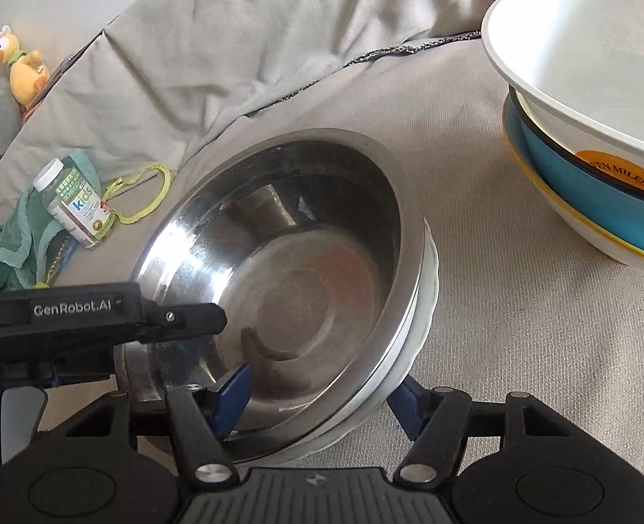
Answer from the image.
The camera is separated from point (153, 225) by 443 millimeters.
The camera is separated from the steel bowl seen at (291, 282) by 181 millimeters.
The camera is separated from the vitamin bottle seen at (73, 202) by 430 millimeters.
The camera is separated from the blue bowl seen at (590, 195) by 95 millimeters.
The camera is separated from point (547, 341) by 139 millimeters.
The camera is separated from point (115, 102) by 499 millimeters.
